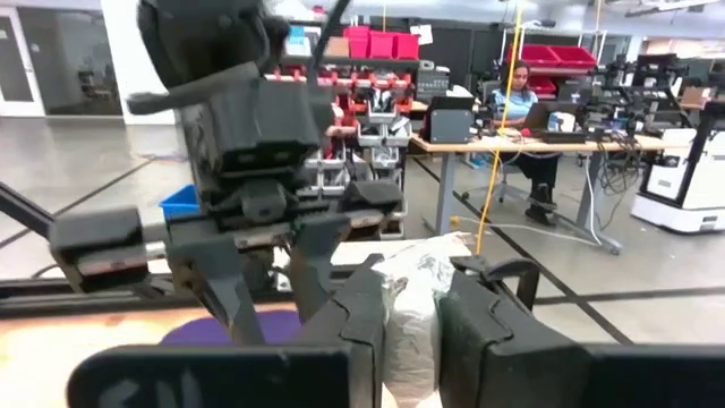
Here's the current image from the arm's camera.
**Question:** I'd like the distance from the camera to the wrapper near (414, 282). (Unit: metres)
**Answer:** 0.089 metres.

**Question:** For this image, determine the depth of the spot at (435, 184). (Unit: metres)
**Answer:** 3.746 metres.

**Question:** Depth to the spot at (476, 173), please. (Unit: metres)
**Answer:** 4.036 metres.

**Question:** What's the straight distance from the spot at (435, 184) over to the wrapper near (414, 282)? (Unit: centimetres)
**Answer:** 373.5 centimetres.

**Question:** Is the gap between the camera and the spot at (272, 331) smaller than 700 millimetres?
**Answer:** Yes.

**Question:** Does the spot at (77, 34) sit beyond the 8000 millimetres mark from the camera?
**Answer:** No.

